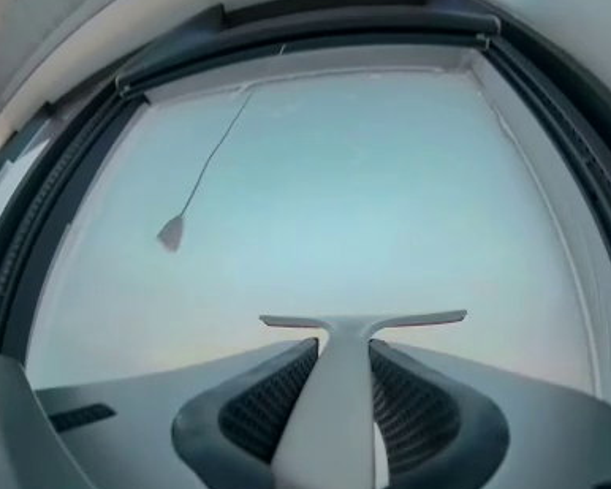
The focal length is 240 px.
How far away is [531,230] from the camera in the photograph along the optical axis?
0.186 m

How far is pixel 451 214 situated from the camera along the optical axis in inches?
8.59

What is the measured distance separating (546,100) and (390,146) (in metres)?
0.213

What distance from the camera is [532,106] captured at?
192 millimetres

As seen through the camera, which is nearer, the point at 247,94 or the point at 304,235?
the point at 304,235

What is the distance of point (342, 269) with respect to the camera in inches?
8.76

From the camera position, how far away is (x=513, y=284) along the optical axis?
0.562ft

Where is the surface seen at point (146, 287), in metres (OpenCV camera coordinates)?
(-0.191, 0.053, 0.269)

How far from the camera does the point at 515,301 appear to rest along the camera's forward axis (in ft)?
0.541

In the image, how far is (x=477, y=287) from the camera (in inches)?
7.14

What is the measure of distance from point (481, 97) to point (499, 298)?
0.347 meters

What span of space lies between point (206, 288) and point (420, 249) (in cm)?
22.0

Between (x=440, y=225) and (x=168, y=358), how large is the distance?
0.306 metres

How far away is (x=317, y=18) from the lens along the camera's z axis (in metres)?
0.314

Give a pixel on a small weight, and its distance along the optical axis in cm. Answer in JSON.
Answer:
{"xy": [171, 233], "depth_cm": 29.8}

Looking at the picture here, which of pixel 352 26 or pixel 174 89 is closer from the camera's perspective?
pixel 352 26

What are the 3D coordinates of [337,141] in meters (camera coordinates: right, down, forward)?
(0.042, -0.139, 0.304)

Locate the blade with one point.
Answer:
(363, 323)

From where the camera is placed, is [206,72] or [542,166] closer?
[542,166]

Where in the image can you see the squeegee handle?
(339, 410)
